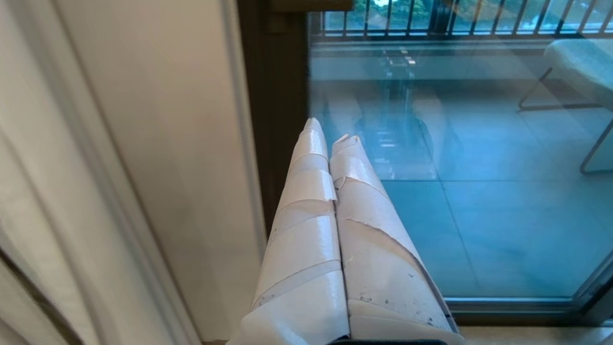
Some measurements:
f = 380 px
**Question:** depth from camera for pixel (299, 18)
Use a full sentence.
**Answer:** Pixel (299, 18) is at a depth of 56.1 cm.

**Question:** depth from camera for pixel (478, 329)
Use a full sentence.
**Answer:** Pixel (478, 329) is at a depth of 121.5 cm.

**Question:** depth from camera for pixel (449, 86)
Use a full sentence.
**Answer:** Pixel (449, 86) is at a depth of 68.0 cm.

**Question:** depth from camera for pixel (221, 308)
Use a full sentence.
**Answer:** Pixel (221, 308) is at a depth of 103.8 cm.

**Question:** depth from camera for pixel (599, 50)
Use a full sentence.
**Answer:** Pixel (599, 50) is at a depth of 64.2 cm.

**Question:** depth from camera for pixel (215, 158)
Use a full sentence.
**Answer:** Pixel (215, 158) is at a depth of 66.2 cm.

